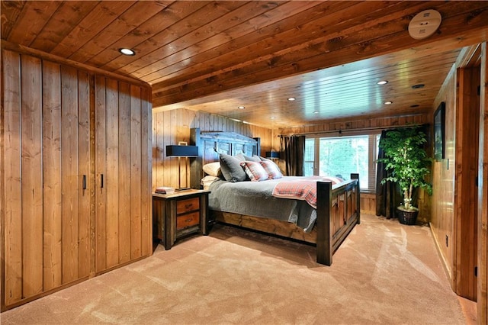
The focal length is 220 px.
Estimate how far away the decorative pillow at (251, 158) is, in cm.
456.2
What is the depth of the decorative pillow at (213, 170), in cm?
405.9
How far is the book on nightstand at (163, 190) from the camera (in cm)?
323.2
